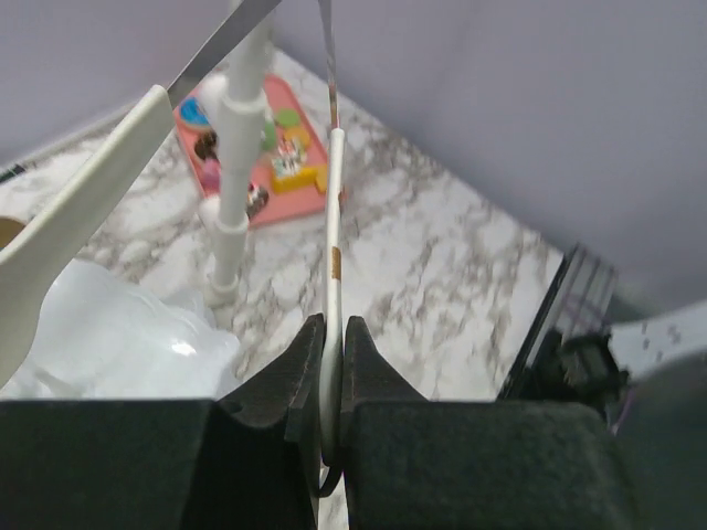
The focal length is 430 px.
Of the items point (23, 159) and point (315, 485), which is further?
point (23, 159)

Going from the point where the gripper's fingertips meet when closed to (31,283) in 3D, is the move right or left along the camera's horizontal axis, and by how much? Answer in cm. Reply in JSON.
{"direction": "left", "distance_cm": 9.3}

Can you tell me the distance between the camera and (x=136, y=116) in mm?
148

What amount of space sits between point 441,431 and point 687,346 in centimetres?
54.9

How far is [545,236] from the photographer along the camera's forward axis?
0.839 meters

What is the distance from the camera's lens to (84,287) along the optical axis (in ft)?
0.903

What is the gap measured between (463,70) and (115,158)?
2.303 feet

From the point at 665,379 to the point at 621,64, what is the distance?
50.6 centimetres

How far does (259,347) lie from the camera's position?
0.559 m

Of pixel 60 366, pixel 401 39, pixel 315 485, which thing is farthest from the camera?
pixel 401 39

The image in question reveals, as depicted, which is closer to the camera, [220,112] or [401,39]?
[220,112]

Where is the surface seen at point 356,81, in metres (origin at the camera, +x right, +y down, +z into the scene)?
(-0.002, -0.376, 0.857)

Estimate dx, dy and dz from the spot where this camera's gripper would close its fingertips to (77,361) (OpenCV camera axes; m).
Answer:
(-0.164, 0.037, 0.112)

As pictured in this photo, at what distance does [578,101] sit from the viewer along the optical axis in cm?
65.4

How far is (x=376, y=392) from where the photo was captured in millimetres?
83

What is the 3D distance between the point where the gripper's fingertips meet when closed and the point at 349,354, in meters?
0.044

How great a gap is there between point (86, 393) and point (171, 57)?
2.113 feet

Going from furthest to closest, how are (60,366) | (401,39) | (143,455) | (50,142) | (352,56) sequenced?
(352,56), (401,39), (50,142), (60,366), (143,455)

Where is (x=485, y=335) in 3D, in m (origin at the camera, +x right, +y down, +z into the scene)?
(0.197, 0.099, 0.665)

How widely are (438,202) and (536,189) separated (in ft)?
0.605

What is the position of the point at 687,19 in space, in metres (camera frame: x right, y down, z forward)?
(0.407, -0.309, 0.529)

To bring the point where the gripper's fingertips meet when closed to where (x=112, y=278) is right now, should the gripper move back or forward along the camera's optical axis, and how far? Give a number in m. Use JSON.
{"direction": "forward", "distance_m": 0.133}

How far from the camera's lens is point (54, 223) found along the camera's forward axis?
13.1 cm

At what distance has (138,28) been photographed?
628 mm

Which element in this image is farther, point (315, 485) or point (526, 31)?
point (526, 31)

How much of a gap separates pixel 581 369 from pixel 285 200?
18.92 inches

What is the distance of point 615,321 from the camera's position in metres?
0.755
